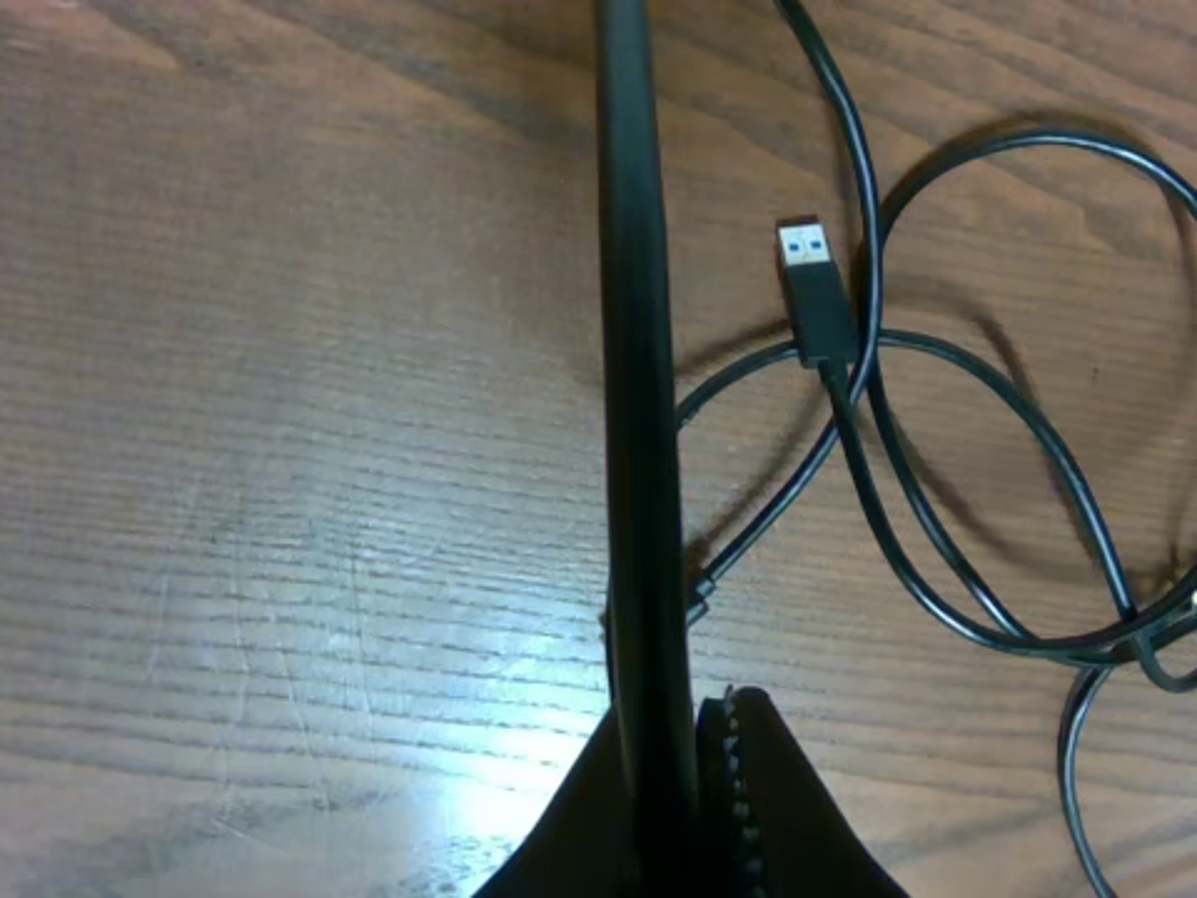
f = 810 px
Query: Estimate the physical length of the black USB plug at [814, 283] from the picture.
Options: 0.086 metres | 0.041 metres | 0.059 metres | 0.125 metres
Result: 0.041 metres
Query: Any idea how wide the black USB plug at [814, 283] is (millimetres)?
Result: 16 millimetres
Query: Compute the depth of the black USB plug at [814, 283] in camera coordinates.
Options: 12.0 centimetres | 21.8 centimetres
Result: 21.8 centimetres
